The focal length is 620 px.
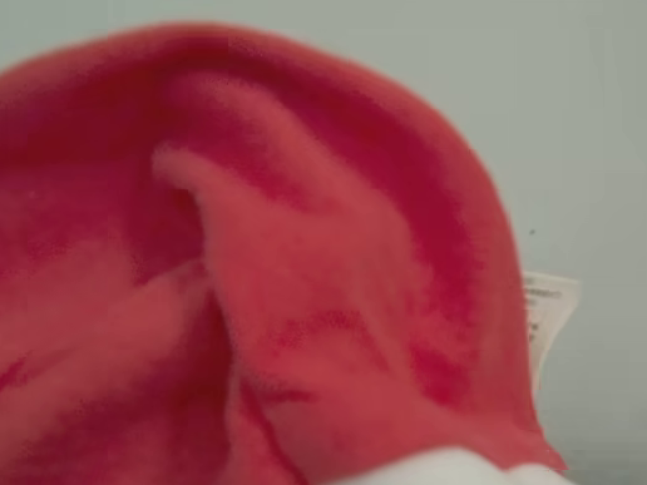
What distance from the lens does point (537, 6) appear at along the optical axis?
0.461 m

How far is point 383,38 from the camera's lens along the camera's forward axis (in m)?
0.440

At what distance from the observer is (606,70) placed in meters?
0.493

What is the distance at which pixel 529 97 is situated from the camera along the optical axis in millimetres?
484

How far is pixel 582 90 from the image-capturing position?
494 millimetres

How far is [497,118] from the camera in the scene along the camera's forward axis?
0.483 metres
